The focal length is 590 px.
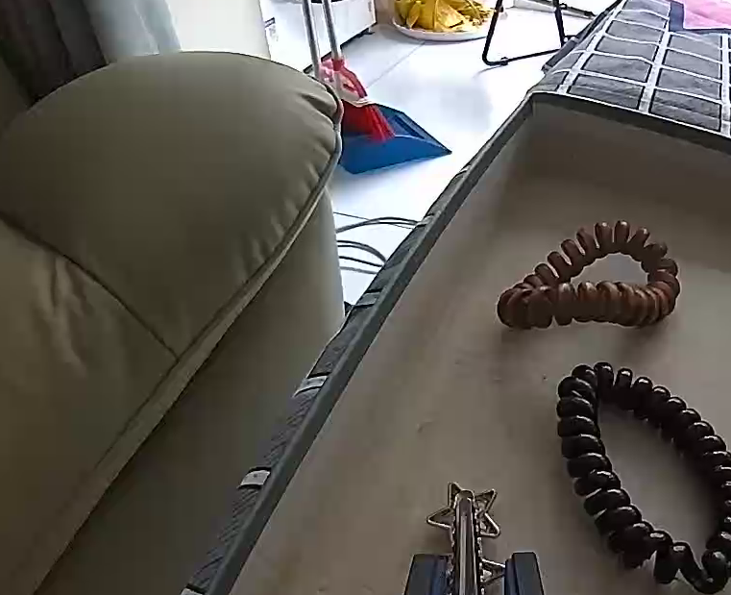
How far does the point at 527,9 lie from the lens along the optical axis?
1.726 meters

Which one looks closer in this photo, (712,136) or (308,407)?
(308,407)

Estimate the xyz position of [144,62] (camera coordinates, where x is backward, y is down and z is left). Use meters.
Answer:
(-0.534, -0.239, 0.225)

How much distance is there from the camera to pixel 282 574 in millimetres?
116

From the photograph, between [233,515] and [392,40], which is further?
[392,40]

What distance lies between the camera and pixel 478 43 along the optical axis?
1745mm

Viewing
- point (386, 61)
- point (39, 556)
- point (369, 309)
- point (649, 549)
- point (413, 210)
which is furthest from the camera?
point (386, 61)

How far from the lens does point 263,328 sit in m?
0.457

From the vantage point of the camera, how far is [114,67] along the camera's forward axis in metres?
0.557

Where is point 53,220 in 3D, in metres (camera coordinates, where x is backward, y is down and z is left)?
(-0.425, -0.071, 0.248)

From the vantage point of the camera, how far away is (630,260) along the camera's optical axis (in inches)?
7.25

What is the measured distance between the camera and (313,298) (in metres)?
0.499

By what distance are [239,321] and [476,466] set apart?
0.324 m

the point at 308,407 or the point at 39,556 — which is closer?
the point at 308,407

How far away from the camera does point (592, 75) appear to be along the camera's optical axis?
30.3 cm

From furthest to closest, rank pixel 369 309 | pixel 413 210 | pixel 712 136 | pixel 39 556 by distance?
1. pixel 413 210
2. pixel 39 556
3. pixel 712 136
4. pixel 369 309

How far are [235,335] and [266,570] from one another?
336 millimetres

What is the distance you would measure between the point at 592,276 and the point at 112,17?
2.427 feet

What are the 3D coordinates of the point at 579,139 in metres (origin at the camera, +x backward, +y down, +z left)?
(-0.209, -0.062, -0.077)

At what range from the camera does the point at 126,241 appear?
38.2cm

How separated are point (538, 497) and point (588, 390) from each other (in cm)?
3.0

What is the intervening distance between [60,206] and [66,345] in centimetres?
13.9

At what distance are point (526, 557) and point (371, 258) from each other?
3.248 ft
